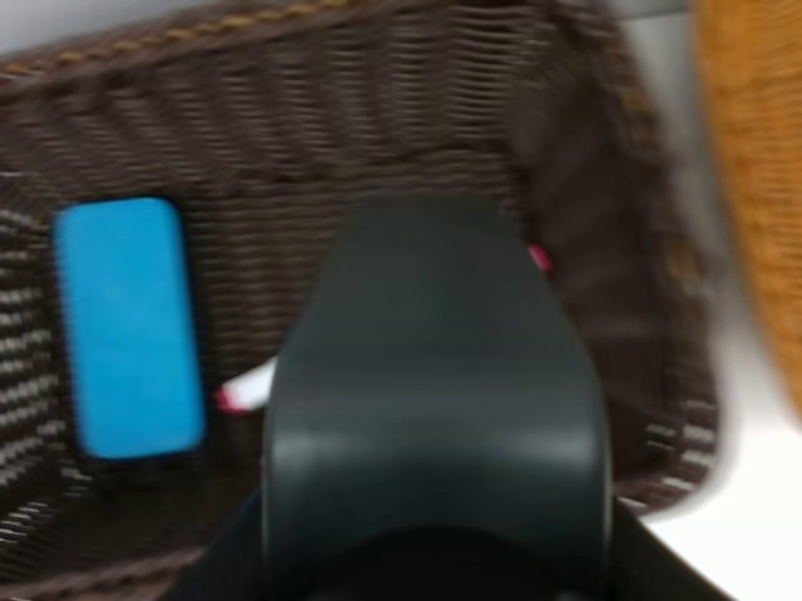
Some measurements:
Operator: Where along the depth axis is the blue eraser at pixel (127,326), counting from the camera?
A. 121.0 centimeters
B. 63.6 centimeters
C. 17.6 centimeters
D. 33.4 centimeters
Robot: D.
Operator: Length of the blue eraser at pixel (127,326)?
A. 11.3 centimeters
B. 5.3 centimeters
Robot: A.
Operator: How far away from the viewer does the red-capped marker at pixel (247,387) sit?
A. 70.1 centimeters
B. 32.9 centimeters
Robot: B.
Operator: Is the breadth of the blue eraser at pixel (127,326) smaller than 10 centimeters?
A. Yes
B. No
Robot: A.
